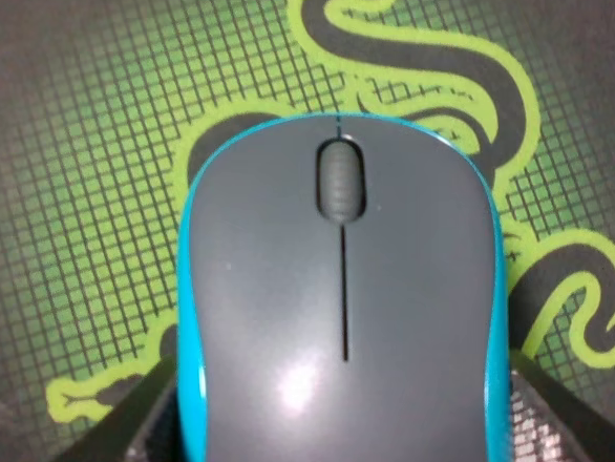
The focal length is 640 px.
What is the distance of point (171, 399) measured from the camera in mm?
109

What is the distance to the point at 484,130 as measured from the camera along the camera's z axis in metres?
0.163

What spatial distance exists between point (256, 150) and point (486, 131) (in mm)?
73

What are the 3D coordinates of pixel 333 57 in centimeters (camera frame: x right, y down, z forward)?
(0.7, -4.5, 16.5)

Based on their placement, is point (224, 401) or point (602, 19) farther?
point (602, 19)

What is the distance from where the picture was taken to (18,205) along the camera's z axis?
156mm

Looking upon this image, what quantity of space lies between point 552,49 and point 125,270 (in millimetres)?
122

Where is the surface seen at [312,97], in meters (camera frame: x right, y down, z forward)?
(0.001, -0.034, 0.163)

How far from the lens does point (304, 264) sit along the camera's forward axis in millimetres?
103

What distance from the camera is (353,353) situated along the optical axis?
9.7cm

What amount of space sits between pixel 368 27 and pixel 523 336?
3.43 inches

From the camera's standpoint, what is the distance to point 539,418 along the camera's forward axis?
0.343 ft

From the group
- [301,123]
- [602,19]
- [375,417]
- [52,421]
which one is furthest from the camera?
[602,19]

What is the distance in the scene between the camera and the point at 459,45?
167 mm

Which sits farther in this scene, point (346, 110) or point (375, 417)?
point (346, 110)

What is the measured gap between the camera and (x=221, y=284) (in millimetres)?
104

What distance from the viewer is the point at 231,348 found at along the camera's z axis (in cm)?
9.9

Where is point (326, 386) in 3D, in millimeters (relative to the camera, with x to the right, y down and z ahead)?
(3, 23, 95)

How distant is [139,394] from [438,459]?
0.161 ft

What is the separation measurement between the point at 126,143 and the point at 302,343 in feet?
0.280

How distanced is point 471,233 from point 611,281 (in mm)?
70

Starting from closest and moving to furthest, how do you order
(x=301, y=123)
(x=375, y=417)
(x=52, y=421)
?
1. (x=375, y=417)
2. (x=301, y=123)
3. (x=52, y=421)
